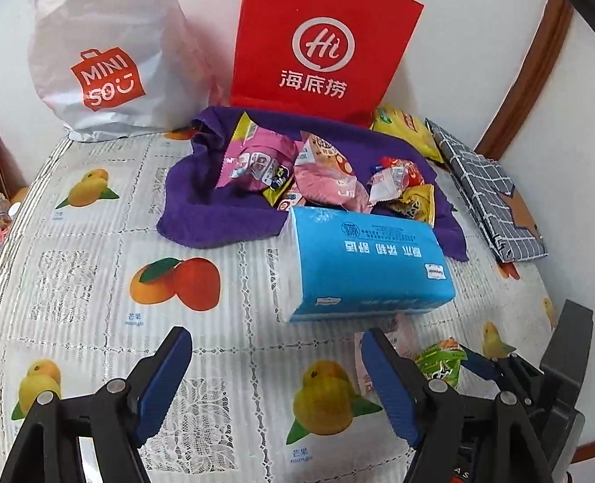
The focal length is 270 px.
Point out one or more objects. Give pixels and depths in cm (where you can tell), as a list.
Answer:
- white Miniso bag (105, 56)
- red paper bag (321, 43): 28.8 cm
- purple cloth (211, 214): 22.7 cm

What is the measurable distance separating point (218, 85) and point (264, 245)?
1.027 feet

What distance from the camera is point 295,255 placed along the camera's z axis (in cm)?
20.3

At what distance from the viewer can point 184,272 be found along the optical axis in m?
0.225

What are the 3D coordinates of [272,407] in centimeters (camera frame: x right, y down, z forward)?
(-1.7, 12.4, 17.6)

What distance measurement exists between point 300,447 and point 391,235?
0.622 ft

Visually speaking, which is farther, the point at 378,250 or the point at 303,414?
the point at 378,250

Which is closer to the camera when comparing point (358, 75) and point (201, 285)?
point (201, 285)

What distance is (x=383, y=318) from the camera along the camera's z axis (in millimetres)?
245

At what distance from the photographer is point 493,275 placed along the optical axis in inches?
13.18

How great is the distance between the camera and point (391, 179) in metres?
0.309

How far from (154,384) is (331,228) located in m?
0.173

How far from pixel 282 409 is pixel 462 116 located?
724mm

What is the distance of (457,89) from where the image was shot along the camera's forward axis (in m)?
0.480

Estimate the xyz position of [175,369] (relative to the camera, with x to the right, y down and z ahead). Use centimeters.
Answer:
(-4.5, 4.7, 8.5)

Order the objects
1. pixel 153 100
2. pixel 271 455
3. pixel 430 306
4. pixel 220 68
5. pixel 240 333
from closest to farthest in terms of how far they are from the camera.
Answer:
pixel 271 455, pixel 240 333, pixel 430 306, pixel 153 100, pixel 220 68

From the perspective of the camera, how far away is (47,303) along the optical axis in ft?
0.540

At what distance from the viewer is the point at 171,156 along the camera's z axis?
1.009 feet
